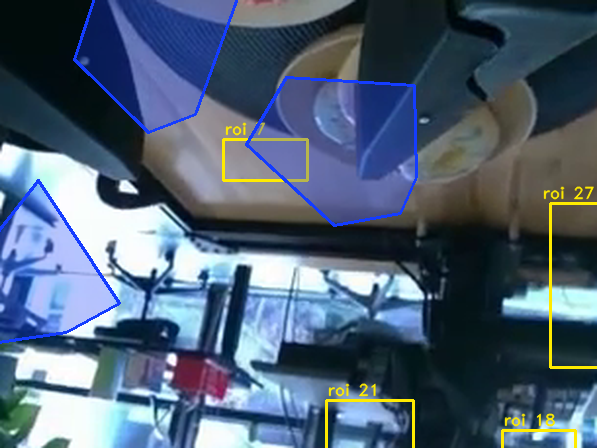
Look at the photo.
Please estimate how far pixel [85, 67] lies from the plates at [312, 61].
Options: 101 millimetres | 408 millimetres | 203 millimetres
408 millimetres
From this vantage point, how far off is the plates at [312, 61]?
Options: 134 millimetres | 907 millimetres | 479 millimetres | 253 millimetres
479 millimetres
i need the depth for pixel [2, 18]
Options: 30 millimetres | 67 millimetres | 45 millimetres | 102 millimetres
67 millimetres
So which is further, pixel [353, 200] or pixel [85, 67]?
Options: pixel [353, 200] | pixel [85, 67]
pixel [353, 200]
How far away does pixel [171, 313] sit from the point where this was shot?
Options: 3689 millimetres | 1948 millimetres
3689 millimetres
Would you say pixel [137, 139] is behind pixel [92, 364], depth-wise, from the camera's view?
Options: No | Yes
No
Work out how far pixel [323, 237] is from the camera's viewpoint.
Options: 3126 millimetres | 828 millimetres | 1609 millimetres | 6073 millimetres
828 millimetres
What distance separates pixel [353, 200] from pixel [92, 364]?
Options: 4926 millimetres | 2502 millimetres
2502 millimetres
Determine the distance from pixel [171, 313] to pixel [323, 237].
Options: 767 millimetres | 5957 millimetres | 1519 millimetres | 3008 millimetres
3008 millimetres
